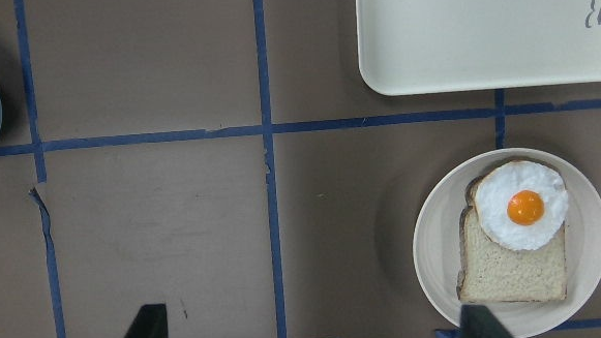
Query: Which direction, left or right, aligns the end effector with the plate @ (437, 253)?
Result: right
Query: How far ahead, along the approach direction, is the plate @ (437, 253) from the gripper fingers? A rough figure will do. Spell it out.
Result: thirteen inches
